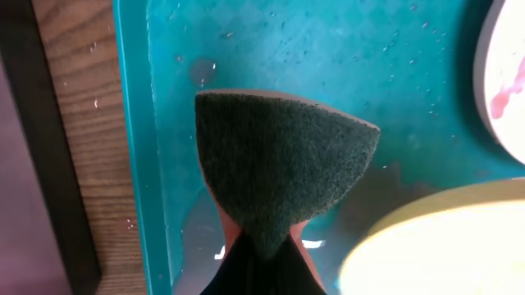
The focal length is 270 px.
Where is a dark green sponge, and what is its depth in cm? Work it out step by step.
Location: (287, 150)
Edge pixels: (237, 92), (330, 206)
Apparent size = √((330 - 237)² + (206 - 92)²) = 147 px
Physical size ≈ 4.6 cm
Distance = focal length · physical size / apparent size = 270 · 4.6 / 147 = 8.4 cm
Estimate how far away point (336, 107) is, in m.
0.195
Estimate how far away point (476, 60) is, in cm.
18.3
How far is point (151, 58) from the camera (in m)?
0.177
